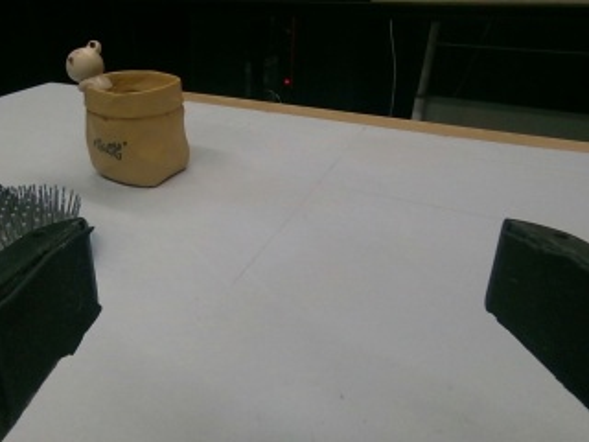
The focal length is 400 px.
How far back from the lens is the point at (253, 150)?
39.1 centimetres.
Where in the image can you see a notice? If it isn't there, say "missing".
missing
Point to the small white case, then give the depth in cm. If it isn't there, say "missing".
missing
